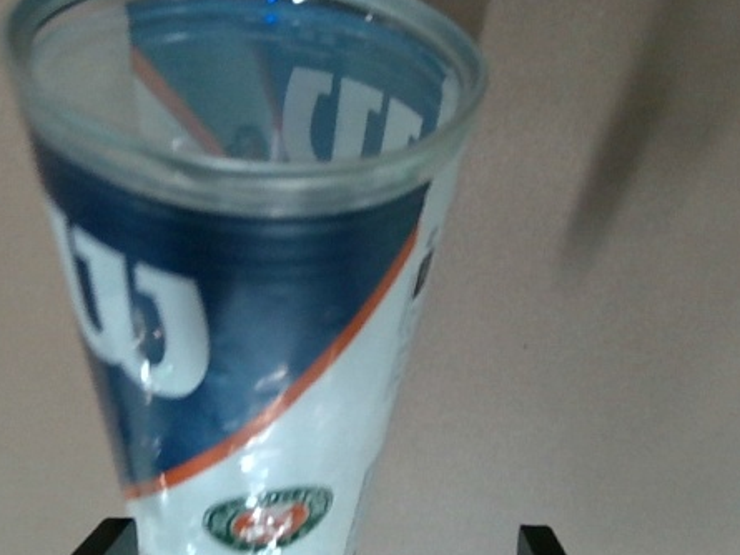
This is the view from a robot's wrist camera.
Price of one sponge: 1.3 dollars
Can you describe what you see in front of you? I see a clear container with a dark blue and white wrap, an orange stripe, big white lettering and a small green and orange oval logo. It is in front of a plain beige-grey surface with a blurry dark streak at the upper right. Two black tips show at the bottom edge of my view.
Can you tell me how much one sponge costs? 1.3 dollars
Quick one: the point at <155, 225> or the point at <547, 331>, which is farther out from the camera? I'd go with the point at <547, 331>.
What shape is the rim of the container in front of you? Round, like a circle
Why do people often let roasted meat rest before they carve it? Resting helps the meat hold on to more of its juices when it is cut.
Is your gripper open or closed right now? My gripper is open, with its two black tips set well apart.
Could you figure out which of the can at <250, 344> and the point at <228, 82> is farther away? The point at <228, 82> lies farther out.
